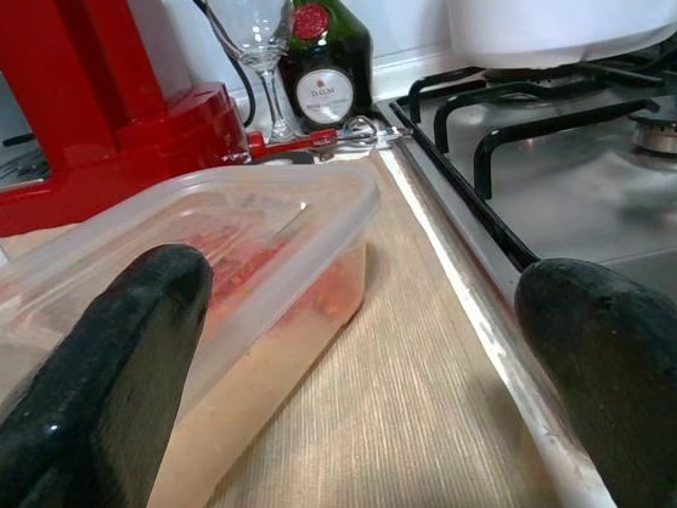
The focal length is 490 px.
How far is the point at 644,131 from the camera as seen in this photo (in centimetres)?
27.9

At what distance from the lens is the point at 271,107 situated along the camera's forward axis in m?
0.47

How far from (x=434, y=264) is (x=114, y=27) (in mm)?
328

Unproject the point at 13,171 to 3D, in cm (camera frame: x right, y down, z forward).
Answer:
(-32.0, -8.1, 47.2)

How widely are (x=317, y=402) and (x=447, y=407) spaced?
4.6 cm

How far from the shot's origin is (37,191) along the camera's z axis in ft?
1.36

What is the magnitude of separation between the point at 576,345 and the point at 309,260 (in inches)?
3.57

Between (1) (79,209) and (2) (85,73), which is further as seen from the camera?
(1) (79,209)

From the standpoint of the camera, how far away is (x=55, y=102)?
376 millimetres

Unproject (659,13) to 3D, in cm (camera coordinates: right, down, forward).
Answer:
(23.5, -17.6, 35.7)

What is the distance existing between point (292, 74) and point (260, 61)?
3.6cm

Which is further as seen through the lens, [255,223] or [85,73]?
[85,73]

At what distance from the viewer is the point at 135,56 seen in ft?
1.32

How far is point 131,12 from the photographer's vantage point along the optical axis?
0.39 meters

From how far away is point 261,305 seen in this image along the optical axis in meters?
0.14

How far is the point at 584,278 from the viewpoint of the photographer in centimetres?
8.3

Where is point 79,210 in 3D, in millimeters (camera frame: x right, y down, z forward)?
(-224, -37, 417)

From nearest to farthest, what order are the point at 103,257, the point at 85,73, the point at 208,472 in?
the point at 208,472 < the point at 103,257 < the point at 85,73

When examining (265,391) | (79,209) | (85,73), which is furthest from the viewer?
(79,209)

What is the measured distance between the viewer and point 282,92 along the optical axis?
49.1 cm

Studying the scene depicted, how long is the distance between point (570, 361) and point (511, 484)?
7.1 centimetres

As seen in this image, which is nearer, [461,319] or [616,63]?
[461,319]

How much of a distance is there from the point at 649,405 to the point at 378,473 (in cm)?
10.0
